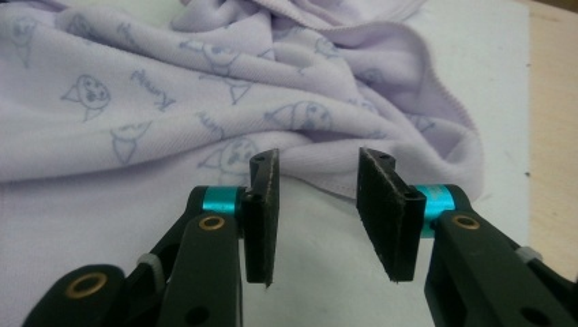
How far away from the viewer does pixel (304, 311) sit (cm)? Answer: 11.7 cm.
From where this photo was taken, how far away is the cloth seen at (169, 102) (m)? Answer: 0.147 m.
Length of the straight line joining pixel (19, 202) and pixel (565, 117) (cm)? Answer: 31.7 cm.
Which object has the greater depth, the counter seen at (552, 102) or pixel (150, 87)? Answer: The counter seen at (552, 102).
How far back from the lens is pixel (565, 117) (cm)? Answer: 20.9 cm.
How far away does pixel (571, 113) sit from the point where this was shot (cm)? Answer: 21.3 cm.
